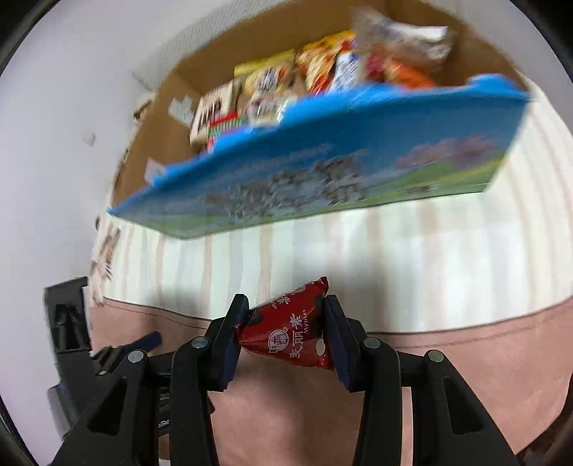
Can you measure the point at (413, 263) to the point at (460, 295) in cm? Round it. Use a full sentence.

Measured point to point, the point at (413, 263) and the point at (460, 295) are 5 centimetres apart.

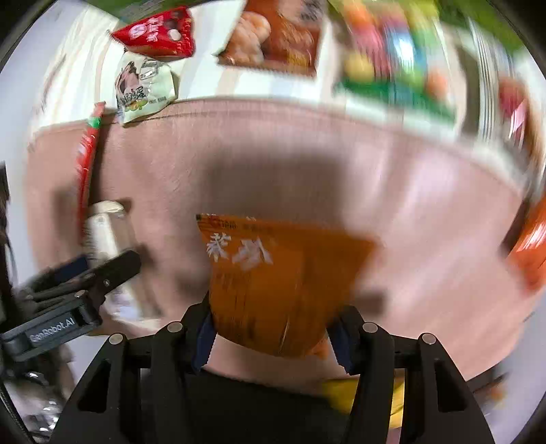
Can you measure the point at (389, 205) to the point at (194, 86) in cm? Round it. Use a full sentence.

Measured point to point, the point at (389, 205) and the point at (194, 86) are 15 centimetres apart.

